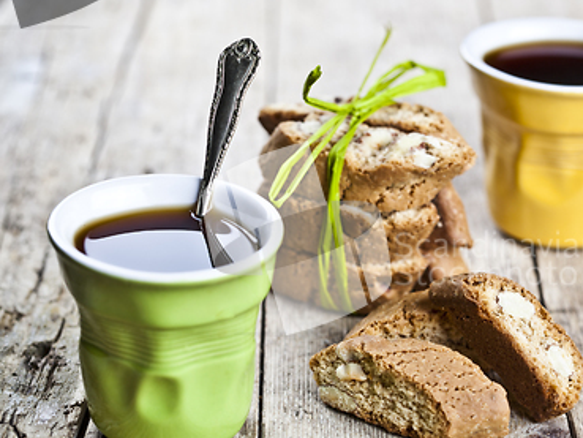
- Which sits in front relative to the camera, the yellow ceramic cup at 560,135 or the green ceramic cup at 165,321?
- the green ceramic cup
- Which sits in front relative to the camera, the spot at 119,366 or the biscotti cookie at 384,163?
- the spot at 119,366
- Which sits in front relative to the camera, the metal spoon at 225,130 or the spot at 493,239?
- the metal spoon at 225,130
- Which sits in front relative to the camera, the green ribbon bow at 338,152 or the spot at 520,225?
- the green ribbon bow at 338,152
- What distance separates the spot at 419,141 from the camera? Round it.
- approximately 16 inches
